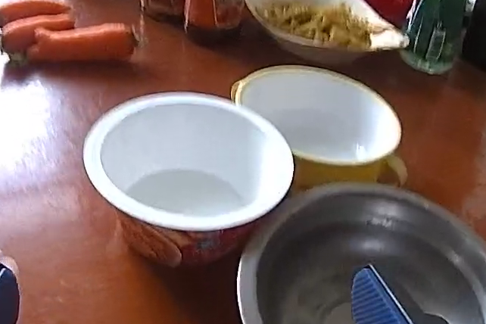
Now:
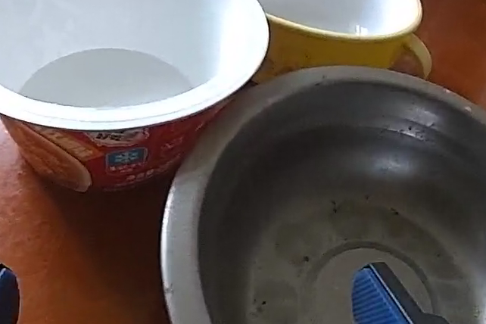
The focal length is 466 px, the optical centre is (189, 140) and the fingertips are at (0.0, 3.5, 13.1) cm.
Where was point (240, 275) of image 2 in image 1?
[278, 316]
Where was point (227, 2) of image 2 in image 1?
[265, 141]
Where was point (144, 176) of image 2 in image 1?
[214, 255]
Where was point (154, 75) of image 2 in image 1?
[218, 190]
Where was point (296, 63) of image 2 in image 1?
[312, 182]
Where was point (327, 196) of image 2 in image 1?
[332, 267]
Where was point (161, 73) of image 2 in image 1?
[222, 189]
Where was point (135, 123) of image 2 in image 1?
[213, 226]
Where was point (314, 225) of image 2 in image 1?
[323, 286]
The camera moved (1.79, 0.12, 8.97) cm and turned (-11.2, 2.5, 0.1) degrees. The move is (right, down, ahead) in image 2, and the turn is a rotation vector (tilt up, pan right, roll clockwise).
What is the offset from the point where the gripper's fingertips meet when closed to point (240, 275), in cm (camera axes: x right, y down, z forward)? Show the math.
Match in image 1: (278, 316)
Lens distortion: too large to triangulate
Depth by eye: about 13.2 cm
Right of the camera: about 1.5 cm
Down from the camera: about 4.0 cm
Offset = (right, down, depth) - fingertips = (1.5, 4.0, 13.2) - (0.0, 3.5, 13.1) = (1.5, 0.5, 0.1) cm
Would the fingertips close on that exact spot? yes
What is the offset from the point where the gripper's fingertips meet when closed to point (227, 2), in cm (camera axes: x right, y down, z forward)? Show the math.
Match in image 1: (265, 141)
Lens distortion: too large to triangulate
Depth by eye: about 16.4 cm
Right of the camera: about 1.4 cm
Down from the camera: about -5.0 cm
Offset = (right, down, depth) - fingertips = (1.4, -5.0, 16.4) - (0.0, 3.5, 13.1) = (1.4, -8.5, 3.3) cm
Would the fingertips close on that exact spot? no
